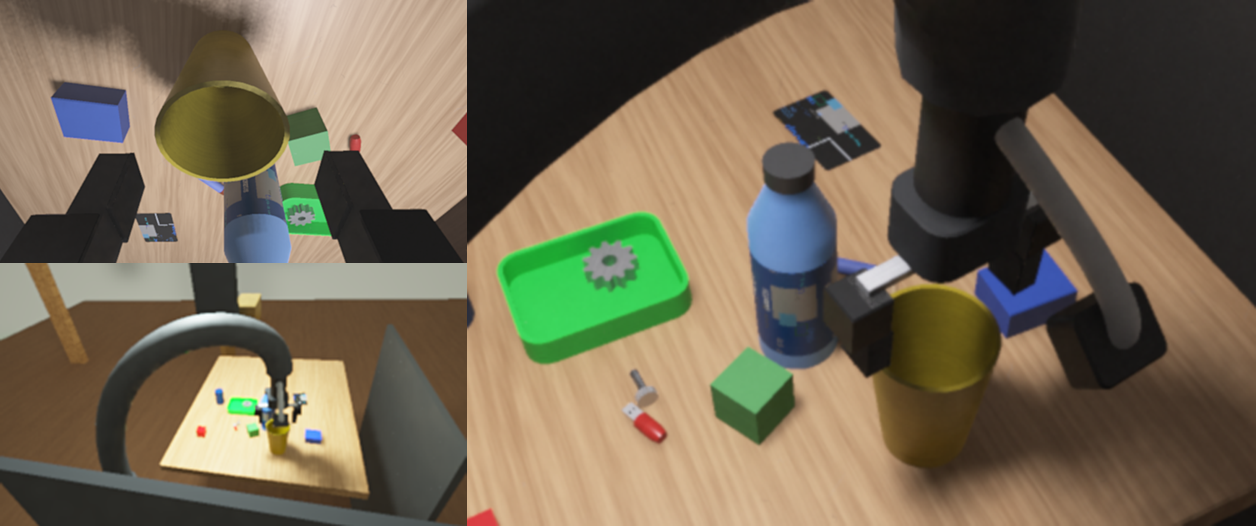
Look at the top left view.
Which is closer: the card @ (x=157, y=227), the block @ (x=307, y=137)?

block

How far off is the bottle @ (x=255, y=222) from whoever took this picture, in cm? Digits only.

19.9

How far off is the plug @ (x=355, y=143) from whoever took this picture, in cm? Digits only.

28.0

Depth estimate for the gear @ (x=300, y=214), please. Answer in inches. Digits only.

14.1

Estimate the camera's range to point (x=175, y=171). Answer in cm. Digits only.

31.8

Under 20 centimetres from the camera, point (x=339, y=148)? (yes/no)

No.

